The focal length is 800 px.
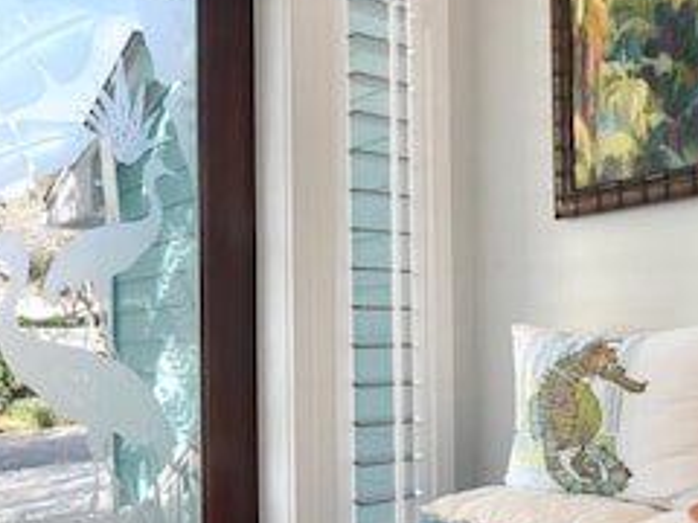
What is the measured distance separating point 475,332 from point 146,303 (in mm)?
991

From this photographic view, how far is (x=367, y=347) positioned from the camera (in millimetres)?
2196

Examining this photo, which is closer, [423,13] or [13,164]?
[13,164]

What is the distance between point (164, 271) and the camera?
1.98m

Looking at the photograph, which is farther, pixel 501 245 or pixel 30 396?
pixel 501 245

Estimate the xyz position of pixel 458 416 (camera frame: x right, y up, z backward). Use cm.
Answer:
(33, -47, -235)

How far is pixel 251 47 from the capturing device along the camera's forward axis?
2.16 metres

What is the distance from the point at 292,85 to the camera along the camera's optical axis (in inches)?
81.5

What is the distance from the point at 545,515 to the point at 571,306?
2.32 feet

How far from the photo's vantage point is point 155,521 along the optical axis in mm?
1898

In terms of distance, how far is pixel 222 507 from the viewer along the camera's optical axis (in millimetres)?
1985

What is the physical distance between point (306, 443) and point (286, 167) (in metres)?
0.69

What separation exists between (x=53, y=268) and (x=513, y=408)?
1.28m

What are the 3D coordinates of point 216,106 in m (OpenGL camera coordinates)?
(-0.32, 0.38, -2.09)

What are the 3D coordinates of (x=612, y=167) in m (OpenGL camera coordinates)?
(0.67, 0.23, -2.04)

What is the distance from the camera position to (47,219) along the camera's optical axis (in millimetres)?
1815

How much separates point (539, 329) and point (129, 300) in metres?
1.02

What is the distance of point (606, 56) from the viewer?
6.78ft

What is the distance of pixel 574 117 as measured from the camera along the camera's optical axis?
2.15m

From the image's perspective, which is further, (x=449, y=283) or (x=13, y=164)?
(x=449, y=283)

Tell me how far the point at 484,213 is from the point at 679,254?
25.8 inches
